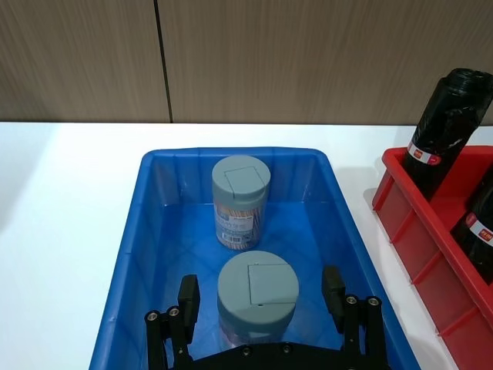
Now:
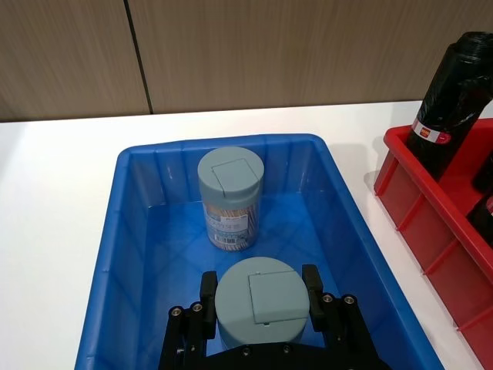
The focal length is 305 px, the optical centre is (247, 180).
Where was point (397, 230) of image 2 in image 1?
[390, 242]
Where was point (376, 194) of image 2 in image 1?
[373, 209]
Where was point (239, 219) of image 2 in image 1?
[246, 219]
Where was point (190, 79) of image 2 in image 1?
[209, 93]
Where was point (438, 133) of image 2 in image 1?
[429, 155]
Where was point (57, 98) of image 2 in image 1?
[88, 103]
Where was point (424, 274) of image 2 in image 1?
[412, 283]
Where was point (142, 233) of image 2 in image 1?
[157, 227]
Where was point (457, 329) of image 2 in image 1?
[438, 334]
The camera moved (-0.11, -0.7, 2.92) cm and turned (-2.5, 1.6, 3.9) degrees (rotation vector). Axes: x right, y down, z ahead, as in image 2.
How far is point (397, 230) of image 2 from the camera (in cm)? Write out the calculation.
In image 1: (390, 242)
Lens distortion: small
Corrected for the turn = (390, 242) rotated by (2.5, -1.6, -3.9) degrees = (382, 218)
Parallax in x = 382 - 397 = -15 px
Pixels from centre = 382 - 247 = 135 px
Depth = (focal length * move right - pixels from centre * move ahead) / parallax = (305 * (-0.11) - 135 * 2.92) / (-15) = (-33.55 - 394.2) / (-15) = -427.75 / (-15) = 28.5 cm
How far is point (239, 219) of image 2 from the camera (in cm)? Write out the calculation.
In image 1: (246, 219)
Lens distortion: small
Corrected for the turn = (246, 219) rotated by (2.5, -1.6, -3.9) degrees = (240, 206)
Parallax in y = 206 - 219 = -13 px
Pixels from centre = 206 - 180 = 26 px
Depth = (focal length * move down - pixels from centre * move ahead) / parallax = (305 * (-0.7) - 26 * 2.92) / (-13) = (-213.5 - 75.92) / (-13) = -289.42 / (-13) = 22.3 cm
